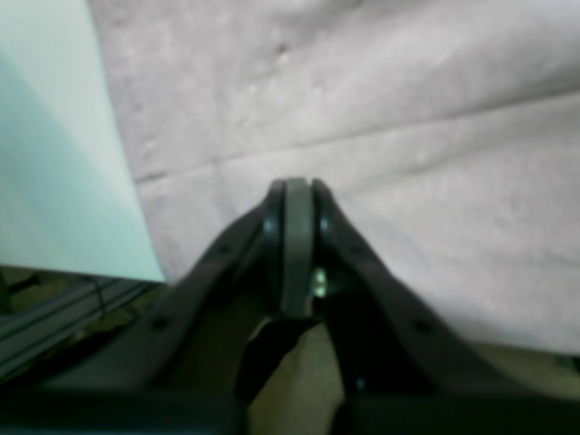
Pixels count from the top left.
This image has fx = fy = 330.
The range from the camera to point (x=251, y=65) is 11.5 cm.
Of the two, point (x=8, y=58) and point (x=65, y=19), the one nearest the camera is point (x=65, y=19).
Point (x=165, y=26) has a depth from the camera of 12.4 cm.
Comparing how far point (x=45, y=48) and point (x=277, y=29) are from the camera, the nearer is point (x=277, y=29).
